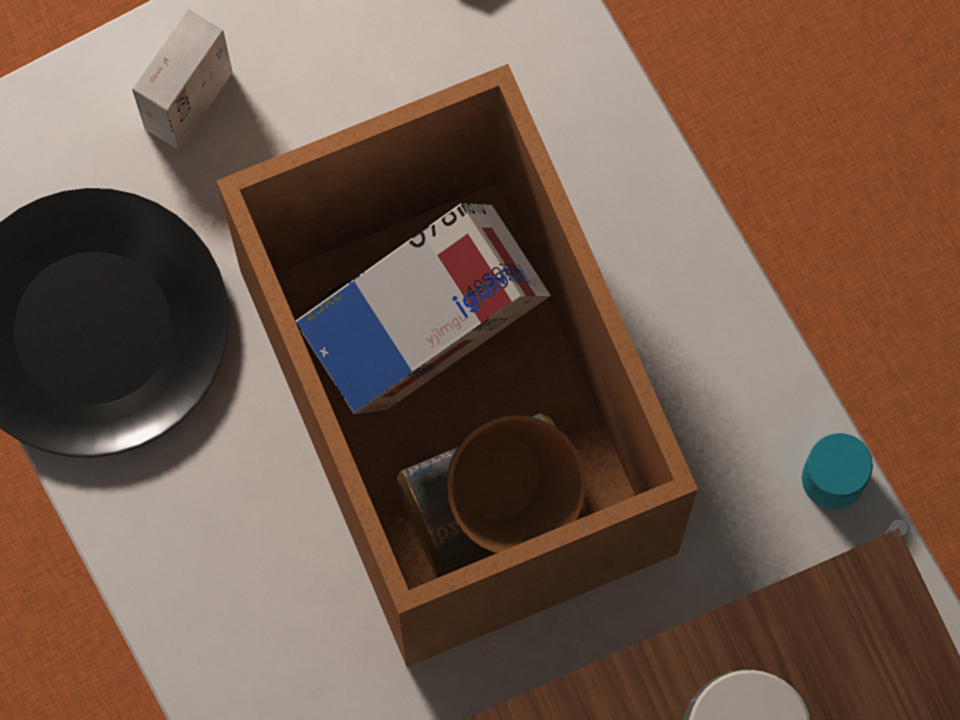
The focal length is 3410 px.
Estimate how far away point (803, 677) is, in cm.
206.4
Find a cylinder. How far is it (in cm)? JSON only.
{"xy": [837, 471], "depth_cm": 228.3}
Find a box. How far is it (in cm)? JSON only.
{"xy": [183, 79], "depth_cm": 230.4}
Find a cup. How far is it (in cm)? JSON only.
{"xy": [515, 482], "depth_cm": 224.6}
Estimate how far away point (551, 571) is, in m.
2.170
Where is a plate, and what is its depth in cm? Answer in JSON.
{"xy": [104, 322], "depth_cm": 235.2}
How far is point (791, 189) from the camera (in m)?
3.278
